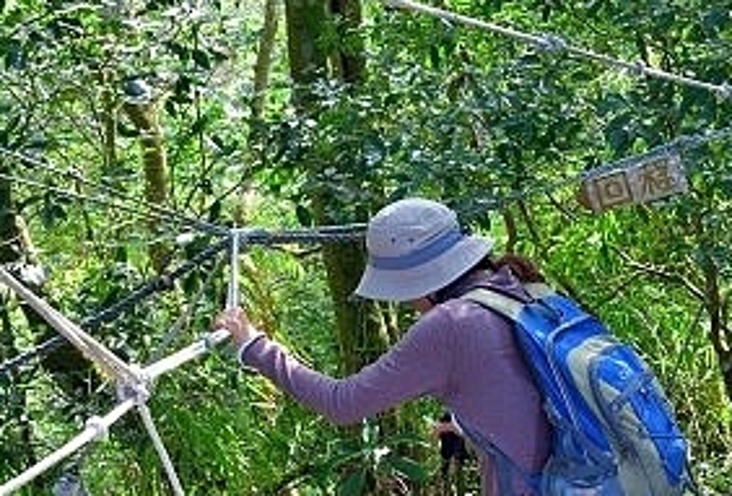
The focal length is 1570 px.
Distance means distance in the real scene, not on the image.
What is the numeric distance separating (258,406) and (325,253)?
377 mm

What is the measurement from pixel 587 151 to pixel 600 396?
1.28 m

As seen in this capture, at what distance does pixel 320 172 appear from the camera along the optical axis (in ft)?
9.53

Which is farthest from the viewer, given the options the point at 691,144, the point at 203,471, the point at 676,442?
the point at 203,471

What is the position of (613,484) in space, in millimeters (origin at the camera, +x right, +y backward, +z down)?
(304, -1912, 289)

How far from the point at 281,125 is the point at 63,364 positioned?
2.89 ft

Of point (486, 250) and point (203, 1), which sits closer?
point (486, 250)

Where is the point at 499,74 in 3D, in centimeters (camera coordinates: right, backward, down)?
(25, -291, -32)

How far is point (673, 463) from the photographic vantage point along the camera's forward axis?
6.33 feet

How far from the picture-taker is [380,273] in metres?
2.10

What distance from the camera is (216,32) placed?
313 cm

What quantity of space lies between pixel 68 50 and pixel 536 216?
117cm

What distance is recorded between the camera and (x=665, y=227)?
3209mm

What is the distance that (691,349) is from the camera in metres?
3.59

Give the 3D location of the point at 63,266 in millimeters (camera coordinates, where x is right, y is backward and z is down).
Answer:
(-695, -3653, 42)

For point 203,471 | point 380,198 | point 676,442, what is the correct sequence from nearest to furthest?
1. point 676,442
2. point 380,198
3. point 203,471

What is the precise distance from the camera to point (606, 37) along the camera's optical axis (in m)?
2.96

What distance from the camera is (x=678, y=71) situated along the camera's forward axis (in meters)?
2.75

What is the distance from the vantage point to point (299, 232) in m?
2.59

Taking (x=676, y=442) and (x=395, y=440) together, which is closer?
(x=676, y=442)

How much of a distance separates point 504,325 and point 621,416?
184 mm

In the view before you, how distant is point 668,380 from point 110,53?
1495mm

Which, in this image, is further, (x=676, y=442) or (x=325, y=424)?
(x=325, y=424)
